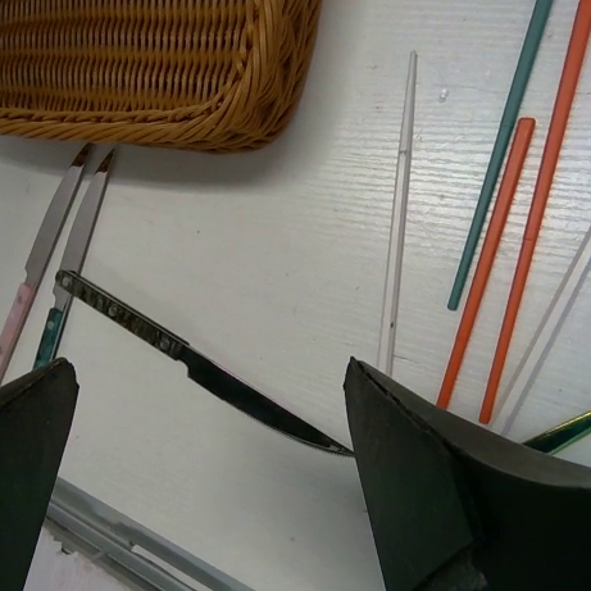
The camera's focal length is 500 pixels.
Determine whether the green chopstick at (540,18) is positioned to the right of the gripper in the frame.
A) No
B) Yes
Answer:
B
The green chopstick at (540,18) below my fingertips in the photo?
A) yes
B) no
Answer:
B
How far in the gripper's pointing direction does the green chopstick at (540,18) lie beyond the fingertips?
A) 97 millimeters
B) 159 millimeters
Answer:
B
